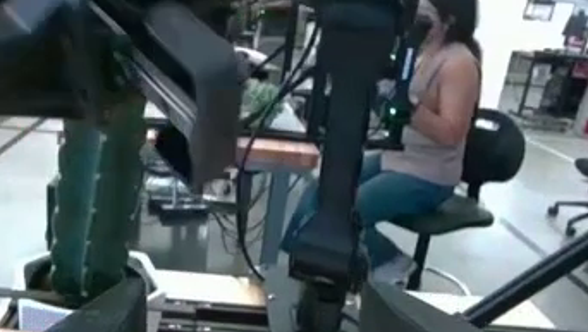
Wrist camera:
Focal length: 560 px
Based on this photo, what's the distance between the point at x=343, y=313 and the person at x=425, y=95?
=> 1318 millimetres
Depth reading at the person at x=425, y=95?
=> 1889 millimetres
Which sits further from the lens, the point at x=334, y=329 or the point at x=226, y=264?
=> The point at x=226, y=264
